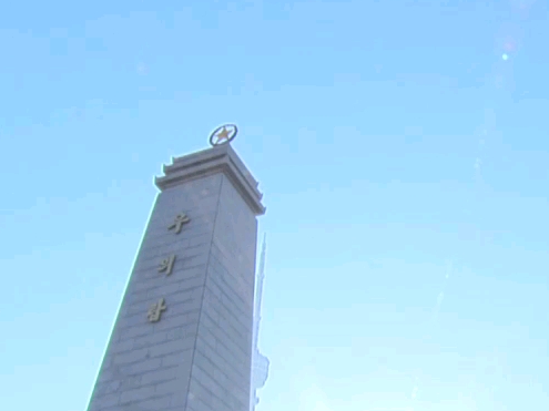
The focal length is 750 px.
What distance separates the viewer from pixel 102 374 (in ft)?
31.7

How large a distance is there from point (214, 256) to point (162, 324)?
1.25 metres

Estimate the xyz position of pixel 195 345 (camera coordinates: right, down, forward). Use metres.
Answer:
(-0.90, 1.70, 9.41)

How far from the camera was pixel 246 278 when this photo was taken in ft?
37.4

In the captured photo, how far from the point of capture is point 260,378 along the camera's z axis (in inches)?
1045

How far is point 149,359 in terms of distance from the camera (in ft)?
31.2

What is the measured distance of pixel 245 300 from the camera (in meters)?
11.1

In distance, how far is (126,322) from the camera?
10188 mm

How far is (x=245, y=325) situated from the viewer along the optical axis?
10903 millimetres

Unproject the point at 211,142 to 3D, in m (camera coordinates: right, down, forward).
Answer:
(-1.06, -1.13, 14.27)

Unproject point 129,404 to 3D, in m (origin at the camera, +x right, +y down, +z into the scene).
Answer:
(-1.61, 2.32, 9.11)

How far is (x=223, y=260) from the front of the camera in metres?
10.8

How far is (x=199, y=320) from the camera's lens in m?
9.67
